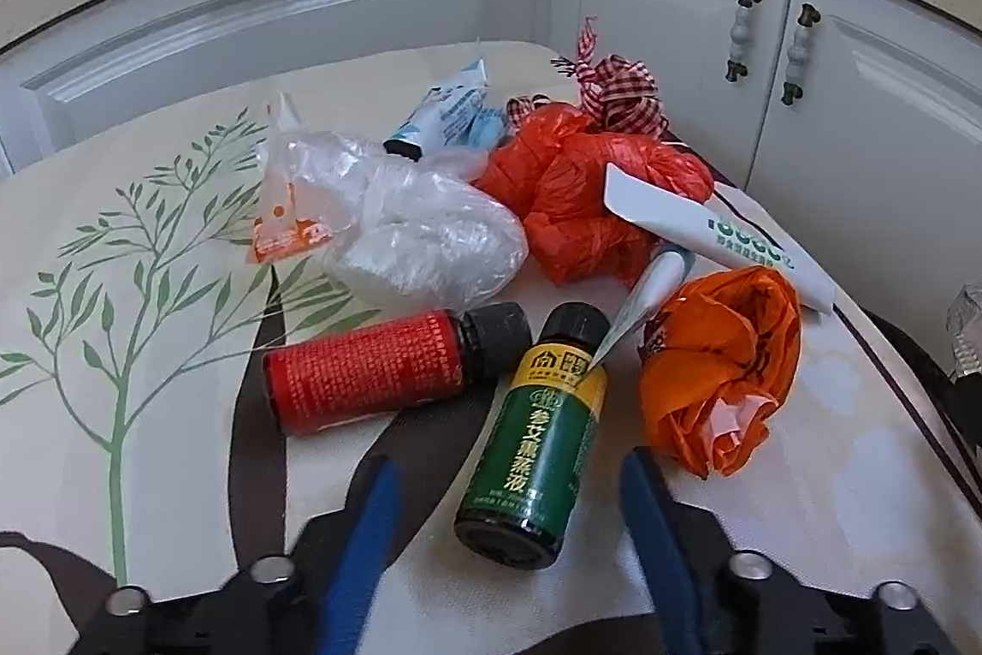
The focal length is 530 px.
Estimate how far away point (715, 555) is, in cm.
7.9
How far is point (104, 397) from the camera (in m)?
0.141
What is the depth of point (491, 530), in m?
0.101
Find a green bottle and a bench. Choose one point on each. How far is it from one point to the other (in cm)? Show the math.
Green bottle: at (533, 447), depth ≈ 10.9 cm
Bench: at (75, 447), depth ≈ 12.6 cm
Gap in the image plane ≈ 14.8 cm
Depth gap = 12.6 − 10.9 = 1.7 cm
Total distance = √(gap in the image plane² + depth gap²) = √(14.8² + 1.7²) = 14.9 cm
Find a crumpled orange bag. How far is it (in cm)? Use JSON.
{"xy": [721, 361], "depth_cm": 11.8}
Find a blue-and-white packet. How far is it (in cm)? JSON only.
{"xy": [456, 113], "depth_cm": 23.0}
